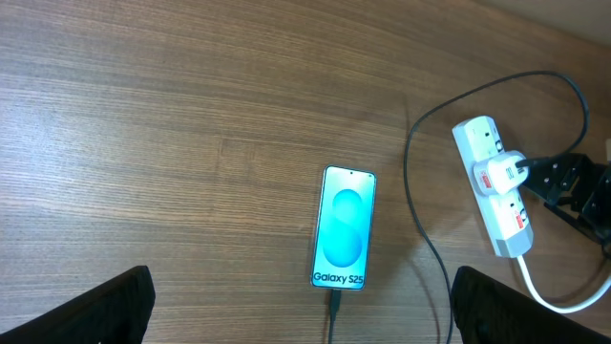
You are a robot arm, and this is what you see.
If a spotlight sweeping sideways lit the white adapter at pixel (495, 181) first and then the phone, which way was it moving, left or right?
left
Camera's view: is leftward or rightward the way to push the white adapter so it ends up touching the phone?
leftward
